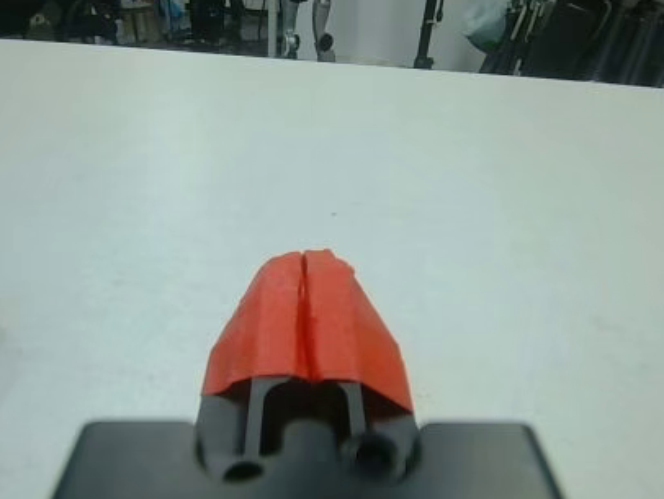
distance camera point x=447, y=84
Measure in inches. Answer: 21.8
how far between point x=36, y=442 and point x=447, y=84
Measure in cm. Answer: 52.5
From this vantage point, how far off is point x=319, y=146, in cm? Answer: 36.5
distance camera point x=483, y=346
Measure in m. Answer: 0.183
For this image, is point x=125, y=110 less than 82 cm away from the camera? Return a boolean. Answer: True
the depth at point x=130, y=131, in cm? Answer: 36.5
